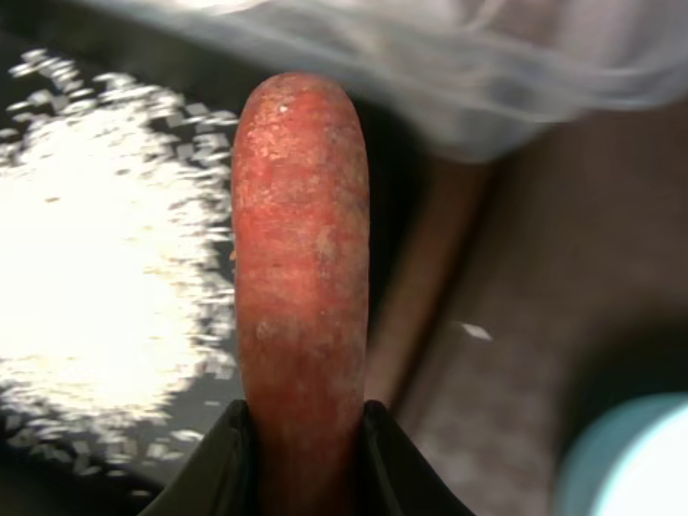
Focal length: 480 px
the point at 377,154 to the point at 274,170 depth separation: 4.9 in
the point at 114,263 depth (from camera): 7.7 in
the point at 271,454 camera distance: 3.1 in
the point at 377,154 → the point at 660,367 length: 5.7 in
